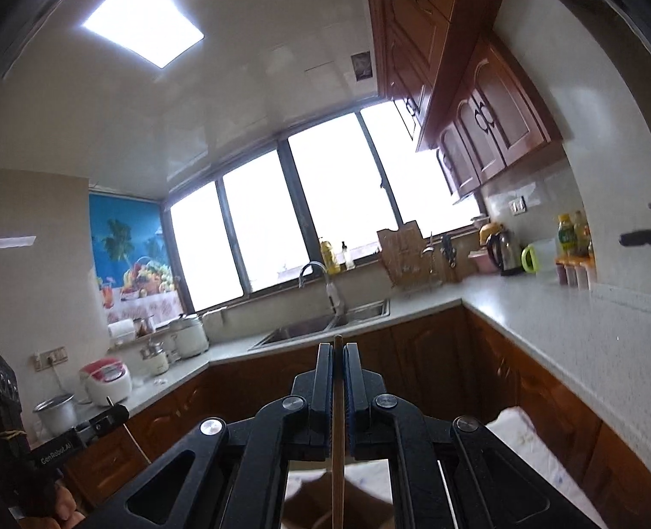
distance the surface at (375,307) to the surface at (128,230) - 2.1 m
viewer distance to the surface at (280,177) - 2.1 m
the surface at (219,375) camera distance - 1.4 m
